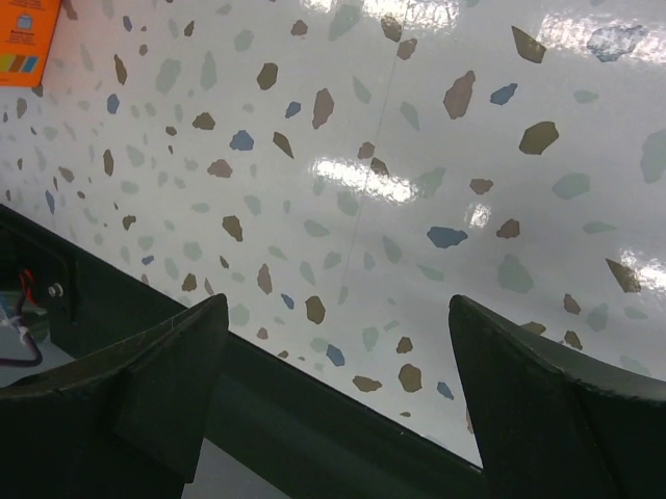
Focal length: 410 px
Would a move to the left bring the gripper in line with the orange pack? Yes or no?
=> Yes.
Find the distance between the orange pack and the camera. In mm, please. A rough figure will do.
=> 280
